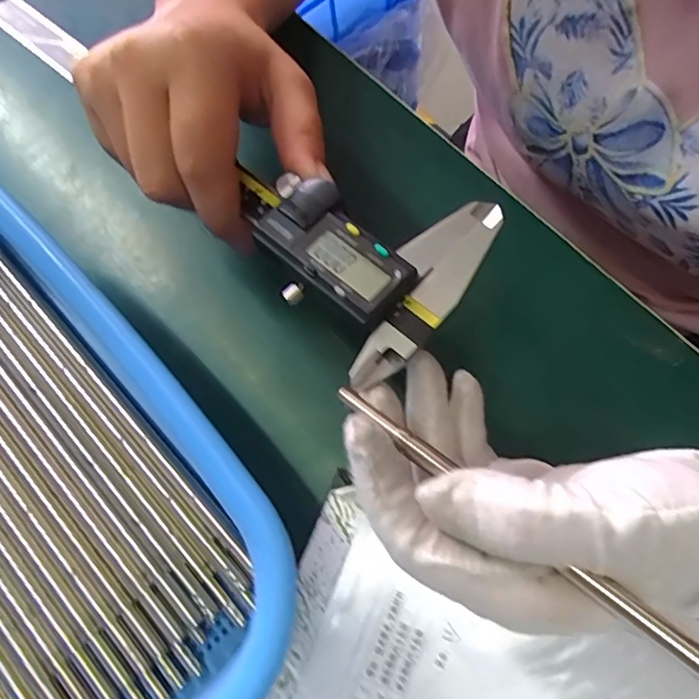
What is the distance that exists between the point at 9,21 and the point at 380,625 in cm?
32.5

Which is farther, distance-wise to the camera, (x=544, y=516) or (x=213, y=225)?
(x=213, y=225)

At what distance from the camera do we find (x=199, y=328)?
0.275m

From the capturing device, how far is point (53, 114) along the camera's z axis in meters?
0.319

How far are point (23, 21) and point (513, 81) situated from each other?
9.26 inches

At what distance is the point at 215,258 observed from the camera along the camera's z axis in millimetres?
286

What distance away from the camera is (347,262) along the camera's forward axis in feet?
0.621

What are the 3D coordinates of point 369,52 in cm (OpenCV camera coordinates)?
(2.9, -39.6, 71.8)

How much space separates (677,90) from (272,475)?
23.5 cm

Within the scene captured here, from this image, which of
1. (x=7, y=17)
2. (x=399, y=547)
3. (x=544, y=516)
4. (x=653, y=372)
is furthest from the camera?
(x=7, y=17)

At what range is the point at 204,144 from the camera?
192mm

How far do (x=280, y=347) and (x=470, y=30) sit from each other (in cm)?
17.1

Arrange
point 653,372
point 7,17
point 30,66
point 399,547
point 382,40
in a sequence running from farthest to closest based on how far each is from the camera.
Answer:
point 382,40, point 30,66, point 7,17, point 653,372, point 399,547

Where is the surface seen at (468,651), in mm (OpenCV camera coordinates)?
(48, 122, 206)

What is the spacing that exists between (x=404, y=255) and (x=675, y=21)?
13.5 cm

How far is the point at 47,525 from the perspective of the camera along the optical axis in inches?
9.33

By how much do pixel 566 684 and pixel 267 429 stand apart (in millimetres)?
165

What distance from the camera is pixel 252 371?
0.264 m

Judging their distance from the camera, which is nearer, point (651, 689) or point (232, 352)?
point (651, 689)

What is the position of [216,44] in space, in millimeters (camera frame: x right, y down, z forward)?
(-46, -106, 193)

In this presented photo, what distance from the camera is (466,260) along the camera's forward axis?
0.190 metres

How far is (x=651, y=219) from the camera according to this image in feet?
0.765

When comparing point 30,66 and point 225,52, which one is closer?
point 225,52
